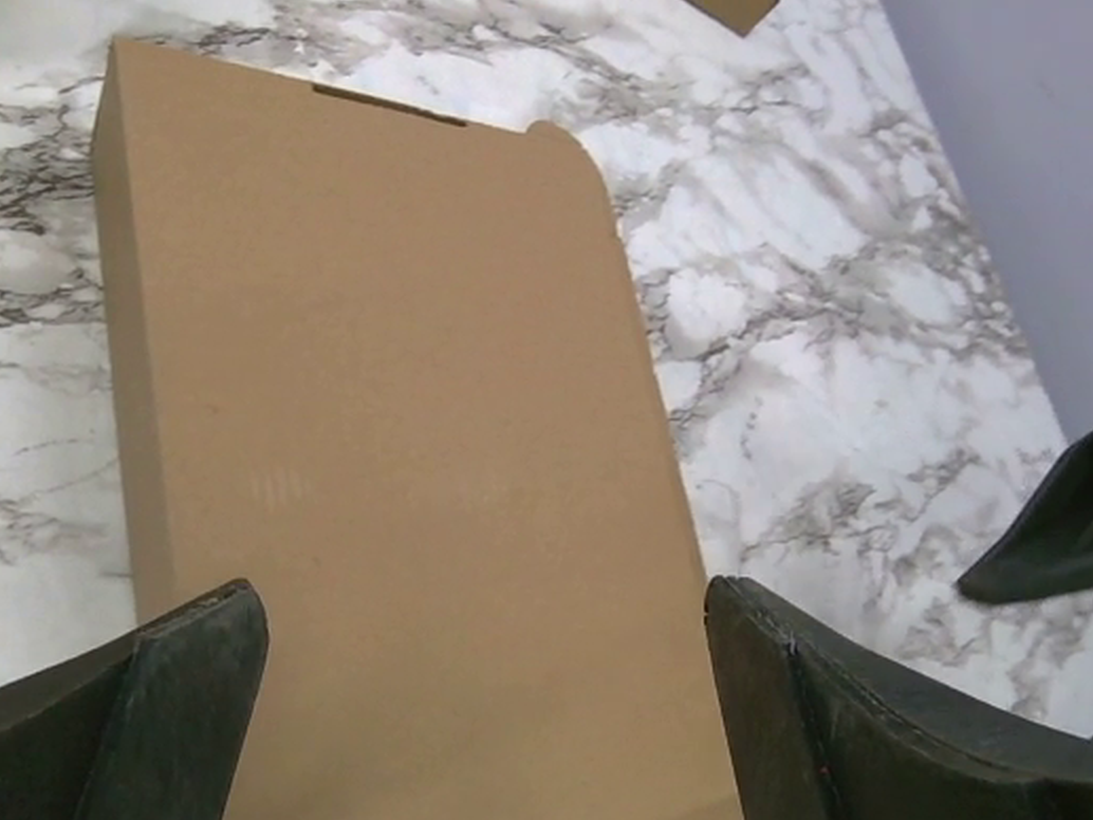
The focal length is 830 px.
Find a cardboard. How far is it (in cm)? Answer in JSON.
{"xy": [387, 406], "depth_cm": 25.5}
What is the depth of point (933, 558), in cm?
51.5
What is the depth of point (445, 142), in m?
0.30
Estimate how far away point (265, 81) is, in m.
0.26
